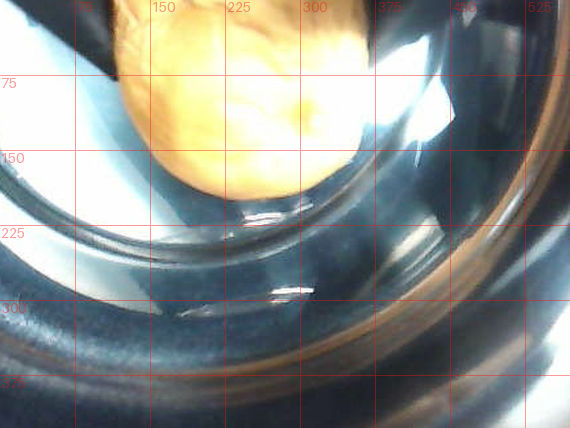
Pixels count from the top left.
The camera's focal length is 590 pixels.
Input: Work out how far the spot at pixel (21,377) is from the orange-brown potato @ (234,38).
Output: approximately 8.3 centimeters
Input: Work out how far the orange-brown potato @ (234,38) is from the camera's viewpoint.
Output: approximately 9.2 centimeters
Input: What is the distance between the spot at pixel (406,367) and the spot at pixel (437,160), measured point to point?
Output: approximately 5.4 centimeters
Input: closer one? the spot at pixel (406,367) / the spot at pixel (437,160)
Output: the spot at pixel (406,367)
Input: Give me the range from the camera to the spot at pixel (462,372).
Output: approximately 12.1 centimeters
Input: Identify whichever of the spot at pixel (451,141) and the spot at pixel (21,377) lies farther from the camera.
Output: the spot at pixel (451,141)
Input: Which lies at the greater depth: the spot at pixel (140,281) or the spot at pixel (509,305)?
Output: the spot at pixel (140,281)
